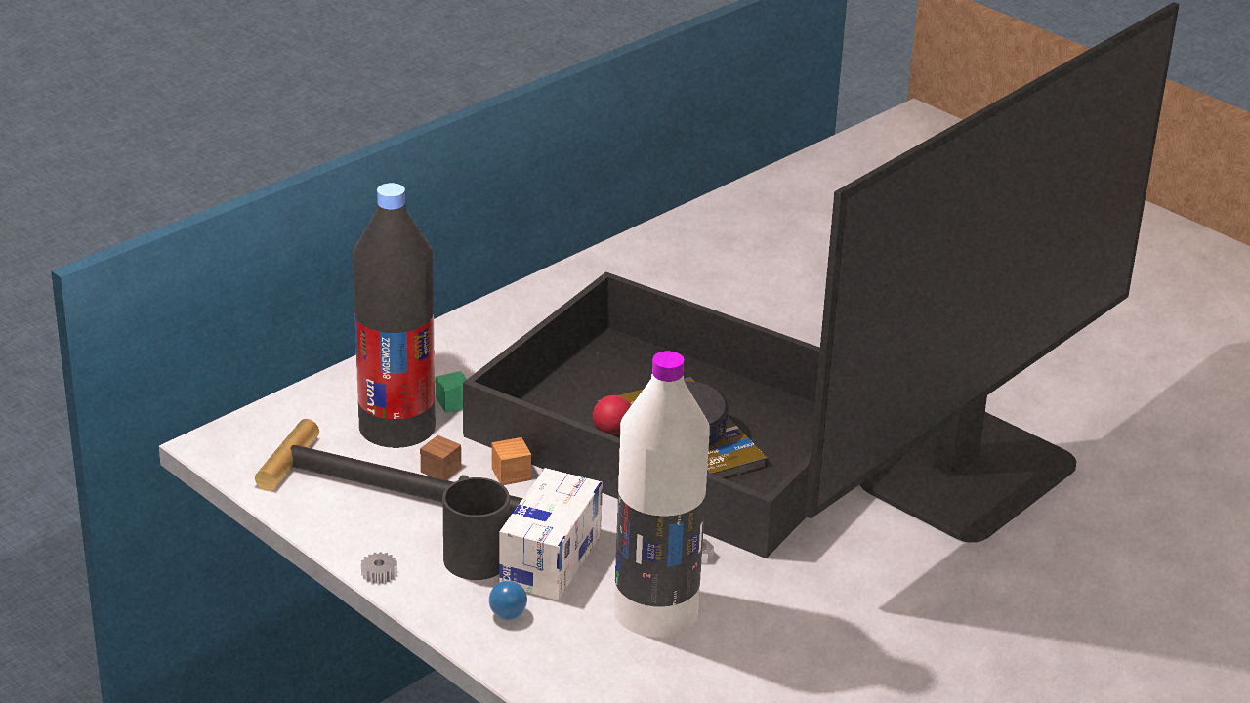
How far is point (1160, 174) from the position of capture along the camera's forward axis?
3161mm

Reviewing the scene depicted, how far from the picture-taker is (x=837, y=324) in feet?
7.428

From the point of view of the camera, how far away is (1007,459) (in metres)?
2.646

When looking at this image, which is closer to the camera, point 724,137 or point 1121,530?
point 1121,530

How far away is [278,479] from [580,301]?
44.9 cm

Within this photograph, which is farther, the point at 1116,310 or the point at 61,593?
the point at 61,593

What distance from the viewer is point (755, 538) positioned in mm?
2488

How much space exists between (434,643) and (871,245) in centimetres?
59.9

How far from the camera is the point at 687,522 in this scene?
90.85 inches

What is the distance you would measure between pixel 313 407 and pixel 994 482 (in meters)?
0.789

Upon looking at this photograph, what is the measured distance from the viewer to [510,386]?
2707mm

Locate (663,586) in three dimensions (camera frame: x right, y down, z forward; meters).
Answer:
(0.039, 0.237, 2.342)

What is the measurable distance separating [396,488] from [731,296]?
1.939ft

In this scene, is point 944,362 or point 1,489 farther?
point 1,489

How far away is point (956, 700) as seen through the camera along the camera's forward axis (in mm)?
2310

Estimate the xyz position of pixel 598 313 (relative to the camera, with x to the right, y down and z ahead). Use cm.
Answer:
(-3.3, -4.6, 284.1)

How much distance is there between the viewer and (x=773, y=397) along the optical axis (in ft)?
9.022

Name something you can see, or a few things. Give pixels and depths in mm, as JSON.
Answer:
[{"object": "block", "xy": [440, 458], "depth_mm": 2577}, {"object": "bottle", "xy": [394, 326], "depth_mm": 2556}]
